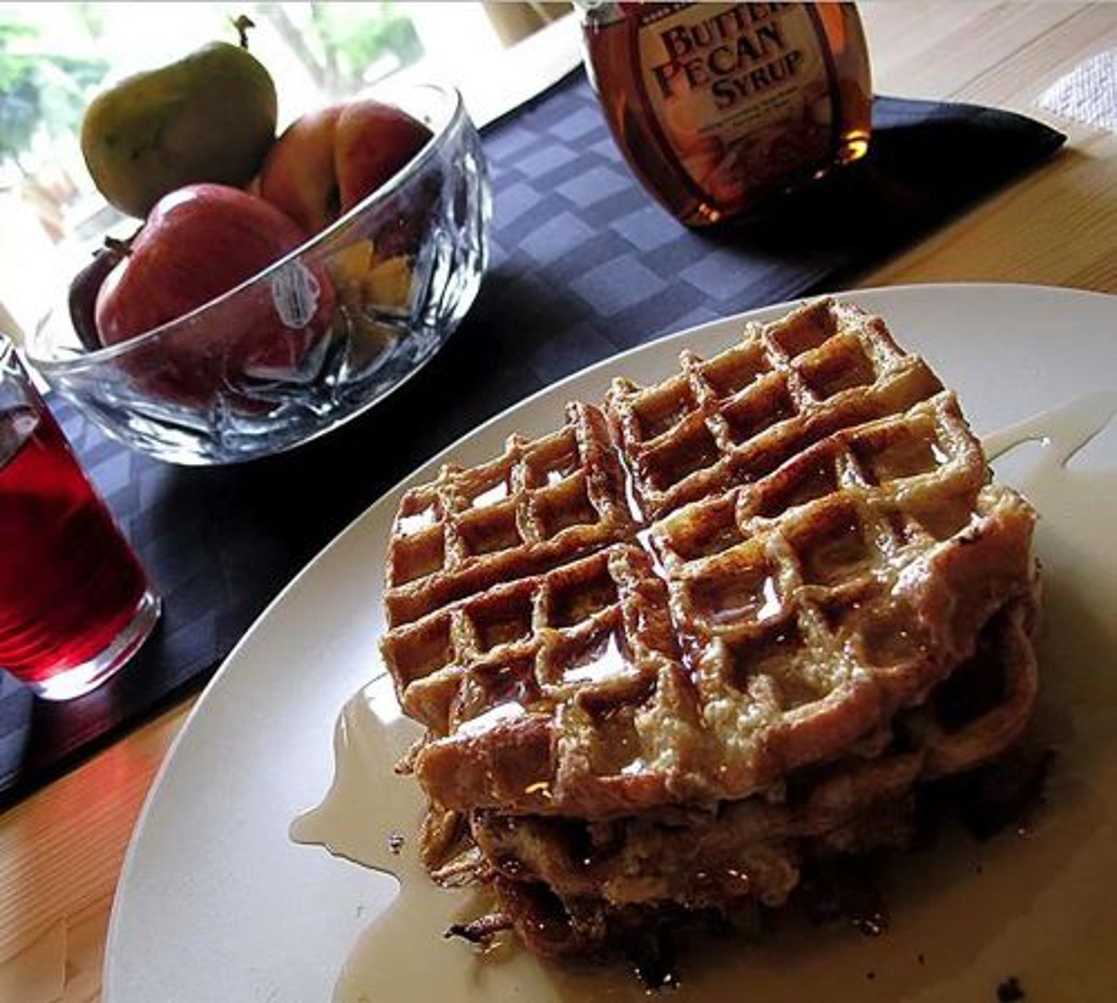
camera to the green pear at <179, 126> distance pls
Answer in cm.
~65.8 centimetres.

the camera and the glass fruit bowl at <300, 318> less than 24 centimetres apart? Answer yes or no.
No.

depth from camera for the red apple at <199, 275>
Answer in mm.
~599 millimetres.

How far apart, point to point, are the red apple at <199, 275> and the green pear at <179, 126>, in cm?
~8.4 centimetres.

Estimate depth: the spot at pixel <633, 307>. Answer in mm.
~620 millimetres.

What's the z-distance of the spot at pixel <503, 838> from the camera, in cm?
~42.7 centimetres.

